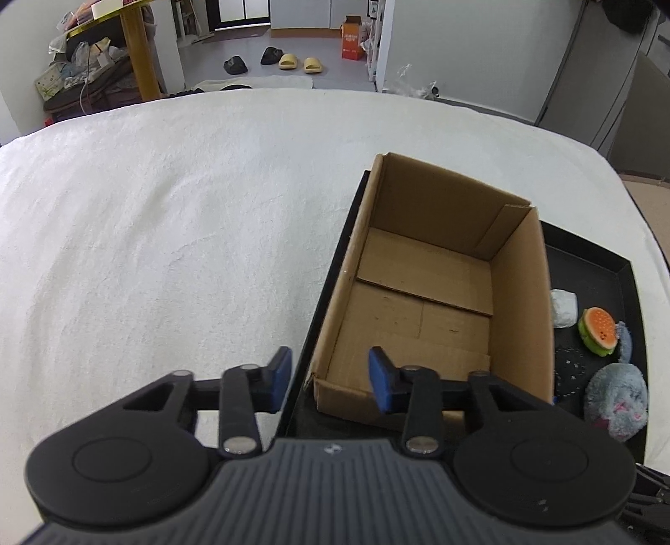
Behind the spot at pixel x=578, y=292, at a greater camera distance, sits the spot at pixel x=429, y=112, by twenty centimetres.
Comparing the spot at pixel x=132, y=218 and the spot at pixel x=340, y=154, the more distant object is the spot at pixel x=340, y=154.
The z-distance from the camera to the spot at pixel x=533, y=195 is forty centimetres.
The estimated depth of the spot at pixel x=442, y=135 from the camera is forty-six centimetres.
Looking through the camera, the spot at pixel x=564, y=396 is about twenty-three centimetres away.
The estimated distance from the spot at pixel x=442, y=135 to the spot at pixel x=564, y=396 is forty-three centimetres.
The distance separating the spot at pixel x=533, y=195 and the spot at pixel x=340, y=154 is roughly thirty centimetres.
